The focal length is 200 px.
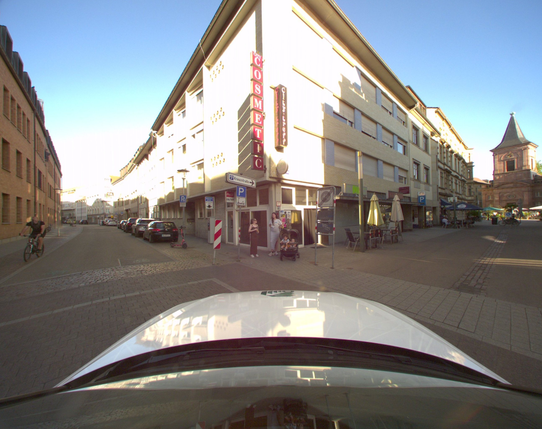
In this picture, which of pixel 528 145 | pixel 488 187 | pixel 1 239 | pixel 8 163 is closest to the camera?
pixel 1 239

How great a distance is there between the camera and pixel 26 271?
6.33 meters

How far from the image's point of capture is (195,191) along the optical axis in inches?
609

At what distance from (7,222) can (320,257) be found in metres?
22.4

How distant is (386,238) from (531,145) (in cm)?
8320

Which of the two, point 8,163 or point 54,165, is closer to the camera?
point 8,163

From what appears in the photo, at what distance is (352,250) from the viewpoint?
30.3 feet

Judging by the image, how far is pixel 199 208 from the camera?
16.4m

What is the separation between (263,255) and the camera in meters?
8.60

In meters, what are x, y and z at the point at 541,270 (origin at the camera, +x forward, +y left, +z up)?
(5.78, -7.59, -1.61)

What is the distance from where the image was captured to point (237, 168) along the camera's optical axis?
36.2 ft

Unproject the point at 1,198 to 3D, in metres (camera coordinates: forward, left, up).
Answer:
(13.69, 18.42, 0.98)

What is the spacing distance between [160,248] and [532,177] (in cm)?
9387

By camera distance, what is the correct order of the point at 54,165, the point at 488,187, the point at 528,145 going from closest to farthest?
the point at 54,165 → the point at 528,145 → the point at 488,187

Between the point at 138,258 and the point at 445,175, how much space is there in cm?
3874

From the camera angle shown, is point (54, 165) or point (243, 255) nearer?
point (243, 255)

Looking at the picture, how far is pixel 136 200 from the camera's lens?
3842 centimetres

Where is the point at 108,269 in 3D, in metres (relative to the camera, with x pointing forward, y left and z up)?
(6.20, 5.09, -1.69)

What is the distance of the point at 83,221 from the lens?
7509cm

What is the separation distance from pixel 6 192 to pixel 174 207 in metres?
11.1

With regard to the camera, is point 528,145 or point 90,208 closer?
point 528,145

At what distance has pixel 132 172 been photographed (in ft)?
137

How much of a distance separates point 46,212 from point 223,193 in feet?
106
